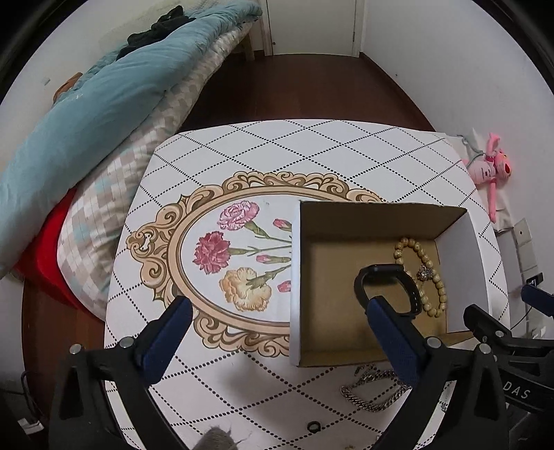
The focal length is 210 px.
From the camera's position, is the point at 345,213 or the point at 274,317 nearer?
the point at 345,213

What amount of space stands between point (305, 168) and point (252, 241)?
118 mm

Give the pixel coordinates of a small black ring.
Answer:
(313, 428)

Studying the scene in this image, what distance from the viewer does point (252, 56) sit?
143.8cm

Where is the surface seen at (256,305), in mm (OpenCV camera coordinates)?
(-21, 68, 196)

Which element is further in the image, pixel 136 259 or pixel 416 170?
pixel 416 170

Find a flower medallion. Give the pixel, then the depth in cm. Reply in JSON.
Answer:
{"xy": [235, 256], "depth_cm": 21.9}

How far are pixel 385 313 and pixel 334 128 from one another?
29.5 cm

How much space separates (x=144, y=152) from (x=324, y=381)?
1.485 feet

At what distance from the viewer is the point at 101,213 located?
25.4cm

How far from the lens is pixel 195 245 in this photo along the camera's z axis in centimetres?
22.8

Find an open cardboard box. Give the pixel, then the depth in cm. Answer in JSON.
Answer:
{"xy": [454, 246], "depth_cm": 16.8}

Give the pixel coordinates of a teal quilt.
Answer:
(87,104)

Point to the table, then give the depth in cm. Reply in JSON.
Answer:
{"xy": [312, 152], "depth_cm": 27.4}

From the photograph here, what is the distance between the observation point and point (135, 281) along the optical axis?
21.2 cm

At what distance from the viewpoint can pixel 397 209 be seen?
0.16 m

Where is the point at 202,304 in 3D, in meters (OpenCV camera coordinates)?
(-0.078, 0.071, 0.199)

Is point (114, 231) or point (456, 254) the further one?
point (114, 231)

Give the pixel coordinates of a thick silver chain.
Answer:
(374, 391)

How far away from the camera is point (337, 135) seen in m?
0.29

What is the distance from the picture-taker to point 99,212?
0.823 ft

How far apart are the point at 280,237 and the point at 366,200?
0.11 meters

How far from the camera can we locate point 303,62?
137.7cm
